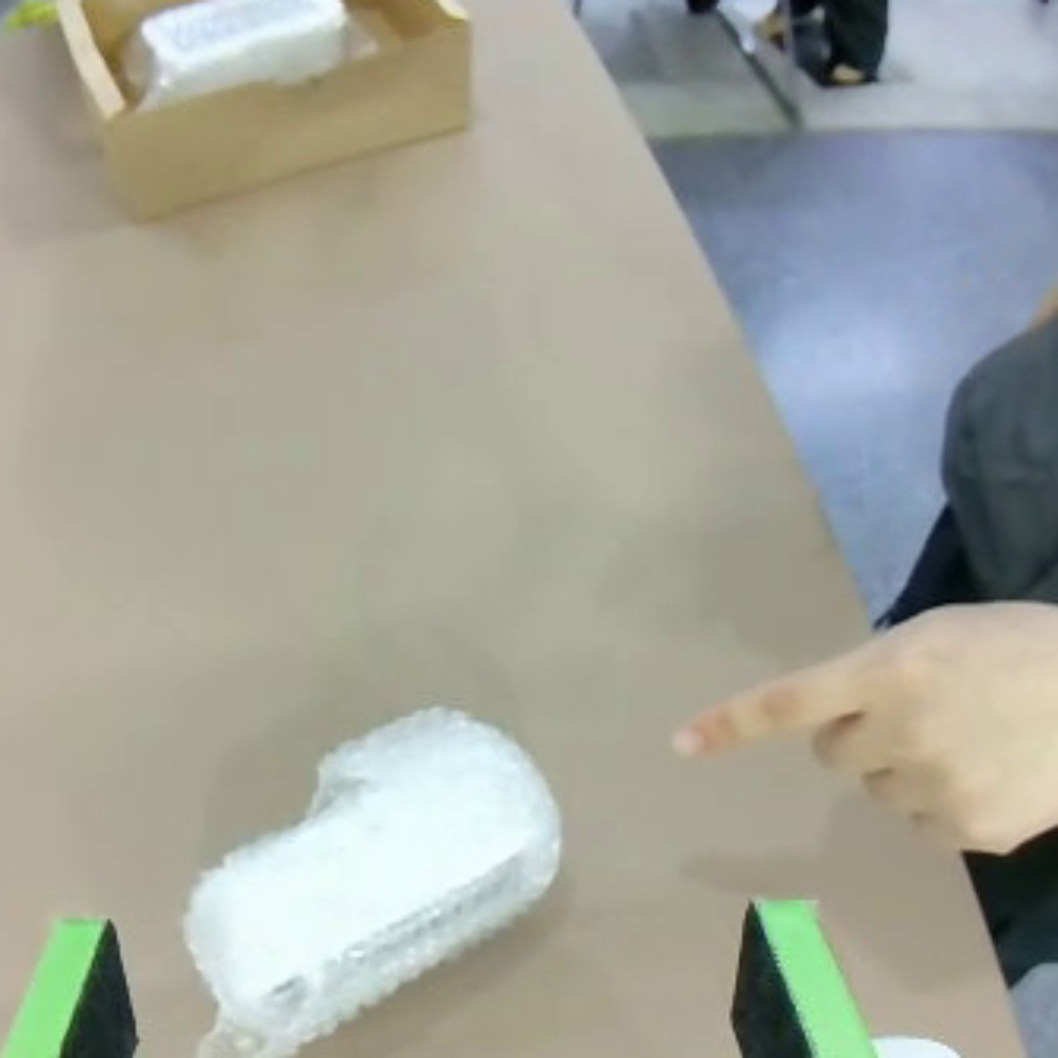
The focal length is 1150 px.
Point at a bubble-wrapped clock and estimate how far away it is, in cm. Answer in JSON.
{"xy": [358, 892], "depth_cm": 40.8}
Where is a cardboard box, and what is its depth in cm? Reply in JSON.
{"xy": [260, 134], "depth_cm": 68.9}
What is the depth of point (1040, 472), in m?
0.574
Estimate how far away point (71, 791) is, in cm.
51.4
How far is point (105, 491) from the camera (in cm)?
60.0
